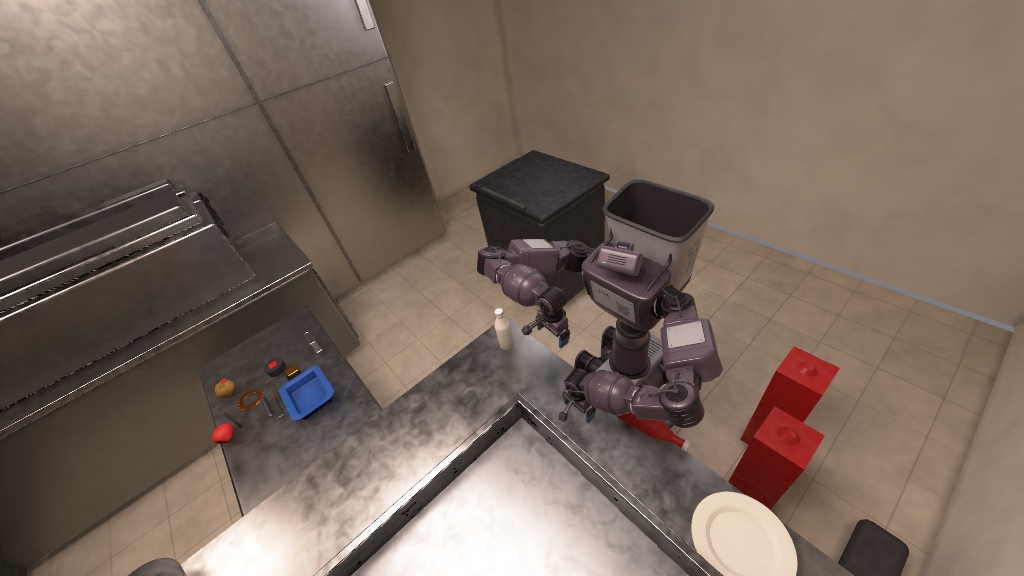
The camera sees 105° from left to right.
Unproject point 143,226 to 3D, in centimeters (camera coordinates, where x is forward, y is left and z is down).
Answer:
(204.7, 191.9, -32.0)

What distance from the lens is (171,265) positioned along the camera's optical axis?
84.01 inches

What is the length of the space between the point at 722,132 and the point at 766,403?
2158mm

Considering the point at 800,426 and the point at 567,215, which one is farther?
the point at 567,215

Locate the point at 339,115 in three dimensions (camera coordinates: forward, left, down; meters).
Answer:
(2.925, 1.283, -1.283)

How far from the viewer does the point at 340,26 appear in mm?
2686

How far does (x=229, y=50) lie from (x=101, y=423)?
2.236 m

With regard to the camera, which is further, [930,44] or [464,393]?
[930,44]

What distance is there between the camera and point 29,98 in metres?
1.961

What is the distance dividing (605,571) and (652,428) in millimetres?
444

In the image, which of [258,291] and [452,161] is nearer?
[258,291]

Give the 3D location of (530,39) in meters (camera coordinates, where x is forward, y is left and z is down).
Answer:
(3.958, -0.186, -2.501)

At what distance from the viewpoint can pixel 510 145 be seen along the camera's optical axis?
4971 millimetres

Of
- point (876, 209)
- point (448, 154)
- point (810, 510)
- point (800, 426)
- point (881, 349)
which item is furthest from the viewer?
point (448, 154)

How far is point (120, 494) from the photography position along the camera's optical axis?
2.355m

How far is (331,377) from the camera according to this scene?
1.854 meters

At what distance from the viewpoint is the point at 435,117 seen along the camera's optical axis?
4135 millimetres

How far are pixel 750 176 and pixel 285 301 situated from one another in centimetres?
349.3

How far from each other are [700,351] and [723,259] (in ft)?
8.024

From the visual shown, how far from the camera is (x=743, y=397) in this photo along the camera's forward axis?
2341 millimetres

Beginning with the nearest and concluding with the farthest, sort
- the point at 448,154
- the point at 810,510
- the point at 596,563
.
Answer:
the point at 596,563
the point at 810,510
the point at 448,154

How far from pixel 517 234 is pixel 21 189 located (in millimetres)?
2713

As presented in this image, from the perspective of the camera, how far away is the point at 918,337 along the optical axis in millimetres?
2444
